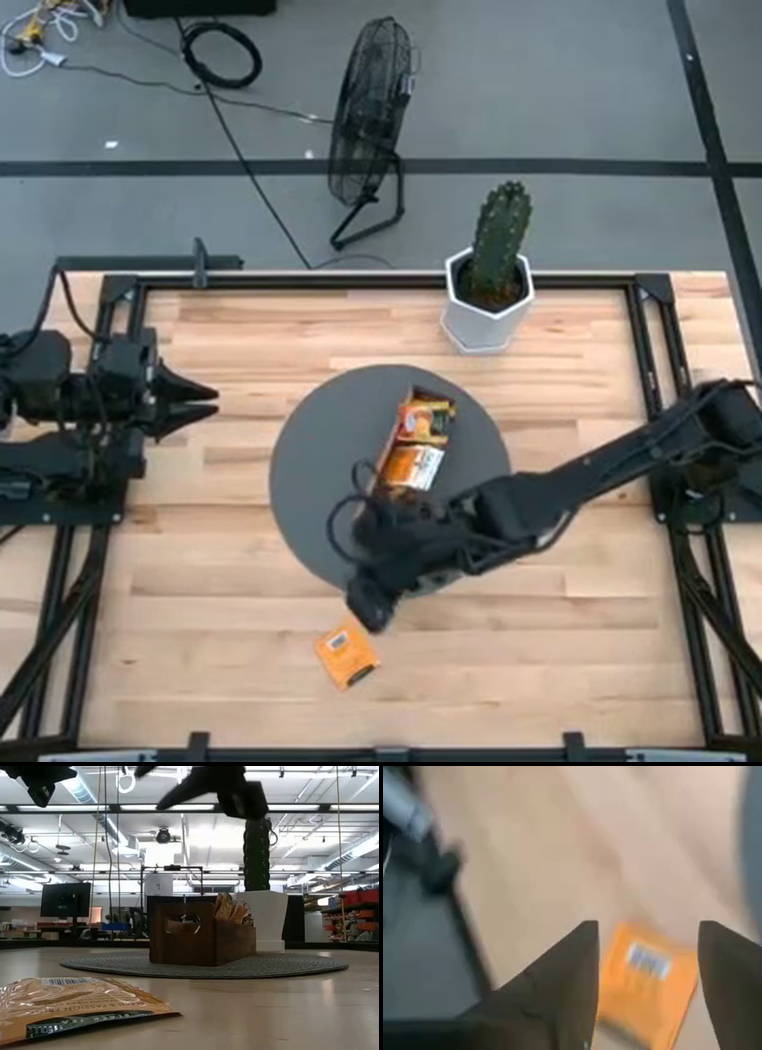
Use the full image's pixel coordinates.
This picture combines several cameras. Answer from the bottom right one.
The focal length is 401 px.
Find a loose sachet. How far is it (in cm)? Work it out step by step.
Position in the image: (647, 985)
Edge pixels: (623, 1039), (663, 936)
Apparent size = sqrt((663 - 623)^2 + (1039 - 936)^2) = 110 px
True size ≈ 7.4 cm
Depth = focal length * true size / apparent size = 401 * 7.4 / 110 = 27.0 cm
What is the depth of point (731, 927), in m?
0.24
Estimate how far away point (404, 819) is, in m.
0.41
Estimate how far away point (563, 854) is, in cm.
31.9
